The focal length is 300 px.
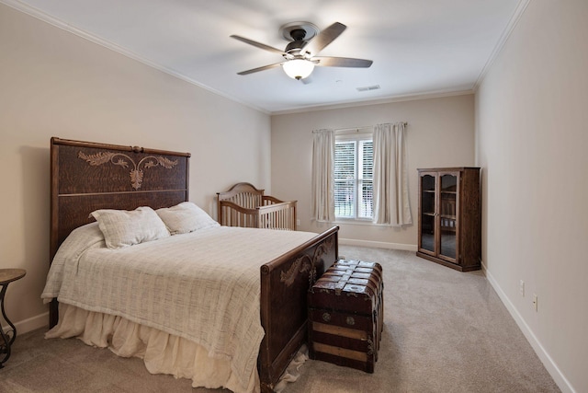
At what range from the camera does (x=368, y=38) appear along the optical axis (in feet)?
9.77

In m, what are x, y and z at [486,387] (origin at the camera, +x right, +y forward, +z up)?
(1.14, 1.76, -1.12)

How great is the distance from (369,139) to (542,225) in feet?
11.8

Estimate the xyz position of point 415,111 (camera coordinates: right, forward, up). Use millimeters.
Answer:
(2061, 5066, 1431)

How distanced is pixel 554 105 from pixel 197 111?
12.7 feet

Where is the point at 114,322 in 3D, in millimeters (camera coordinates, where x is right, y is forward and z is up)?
(-1326, 2209, -929)

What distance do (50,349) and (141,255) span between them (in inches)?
37.9

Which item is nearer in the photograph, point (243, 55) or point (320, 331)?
point (320, 331)

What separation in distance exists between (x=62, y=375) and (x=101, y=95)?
96.4 inches

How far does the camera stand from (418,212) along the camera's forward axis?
4770 mm

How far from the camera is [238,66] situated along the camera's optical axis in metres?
3.69

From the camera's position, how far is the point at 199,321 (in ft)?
5.90

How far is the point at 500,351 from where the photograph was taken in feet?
7.02

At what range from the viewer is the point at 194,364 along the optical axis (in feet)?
6.10

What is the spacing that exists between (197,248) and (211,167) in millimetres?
2326

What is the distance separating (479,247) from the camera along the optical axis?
4105 mm

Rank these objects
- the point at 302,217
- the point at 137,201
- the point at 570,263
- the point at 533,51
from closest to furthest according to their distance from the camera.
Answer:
1. the point at 570,263
2. the point at 533,51
3. the point at 137,201
4. the point at 302,217

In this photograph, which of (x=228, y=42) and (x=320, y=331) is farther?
(x=228, y=42)

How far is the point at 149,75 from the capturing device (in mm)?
3490

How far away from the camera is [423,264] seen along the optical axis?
169 inches

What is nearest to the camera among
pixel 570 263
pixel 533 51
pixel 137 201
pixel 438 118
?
pixel 570 263

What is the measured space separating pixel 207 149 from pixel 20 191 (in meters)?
2.32

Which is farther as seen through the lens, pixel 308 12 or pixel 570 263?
pixel 308 12
